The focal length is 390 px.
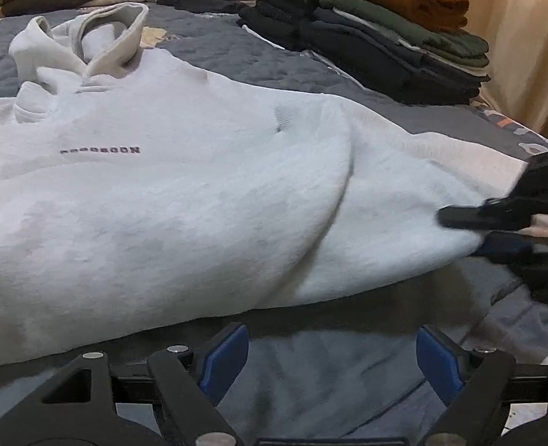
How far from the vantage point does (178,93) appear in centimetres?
41.2

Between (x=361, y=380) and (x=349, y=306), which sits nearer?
(x=361, y=380)

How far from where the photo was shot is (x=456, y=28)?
2.162 feet

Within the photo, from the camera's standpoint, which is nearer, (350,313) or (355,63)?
(350,313)

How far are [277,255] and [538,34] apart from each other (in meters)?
1.48

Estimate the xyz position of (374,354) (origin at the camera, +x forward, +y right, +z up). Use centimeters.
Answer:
(23.0, 6.2, -8.3)

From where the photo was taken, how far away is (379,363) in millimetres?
225

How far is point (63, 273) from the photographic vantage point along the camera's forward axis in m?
0.17

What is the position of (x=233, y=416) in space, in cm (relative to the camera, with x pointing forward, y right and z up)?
(18.5, -2.3, -9.9)

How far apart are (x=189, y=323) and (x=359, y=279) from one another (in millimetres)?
102

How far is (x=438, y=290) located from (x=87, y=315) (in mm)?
245

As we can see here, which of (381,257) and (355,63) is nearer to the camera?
(381,257)

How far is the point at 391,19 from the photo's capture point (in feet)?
2.07

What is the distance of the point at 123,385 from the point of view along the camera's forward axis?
91mm

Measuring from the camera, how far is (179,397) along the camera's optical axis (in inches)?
3.02

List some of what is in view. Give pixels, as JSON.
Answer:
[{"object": "bed cover", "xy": [238, 52]}, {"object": "white hoodie", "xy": [154, 183]}]

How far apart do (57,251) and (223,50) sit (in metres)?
0.69

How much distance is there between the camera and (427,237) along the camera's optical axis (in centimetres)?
21.9
